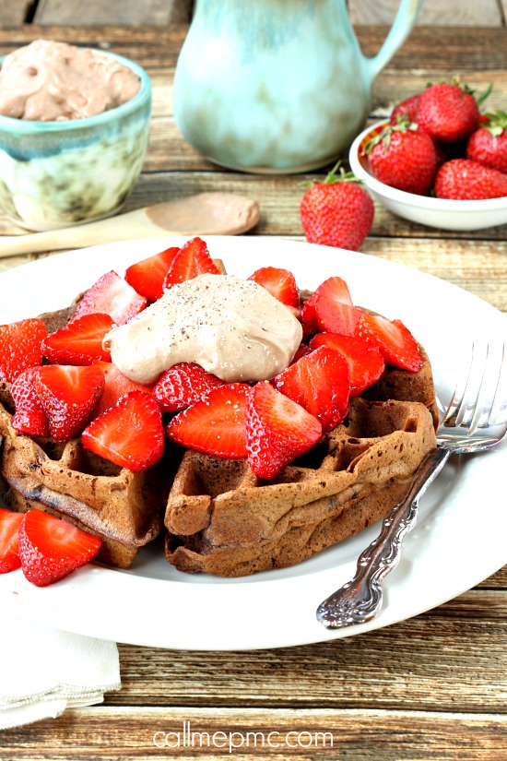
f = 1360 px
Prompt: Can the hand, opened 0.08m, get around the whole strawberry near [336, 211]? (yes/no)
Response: yes

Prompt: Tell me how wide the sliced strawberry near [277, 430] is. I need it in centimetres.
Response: 2.5cm

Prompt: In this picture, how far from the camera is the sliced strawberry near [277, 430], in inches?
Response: 17.7in

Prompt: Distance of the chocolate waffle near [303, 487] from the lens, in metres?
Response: 0.446m

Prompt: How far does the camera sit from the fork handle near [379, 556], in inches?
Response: 17.1in

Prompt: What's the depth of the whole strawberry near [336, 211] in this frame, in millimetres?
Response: 641mm

